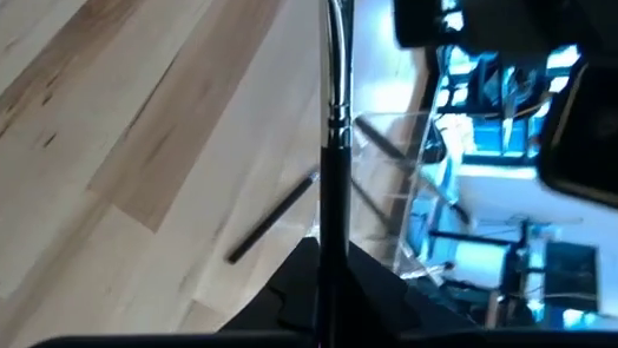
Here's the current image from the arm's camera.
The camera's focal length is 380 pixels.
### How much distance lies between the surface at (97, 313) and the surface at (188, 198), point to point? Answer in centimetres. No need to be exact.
7 cm

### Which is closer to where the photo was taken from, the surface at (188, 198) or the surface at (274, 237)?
The surface at (188, 198)

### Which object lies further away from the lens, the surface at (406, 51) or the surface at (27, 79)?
The surface at (406, 51)

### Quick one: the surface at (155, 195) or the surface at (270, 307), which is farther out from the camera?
The surface at (155, 195)

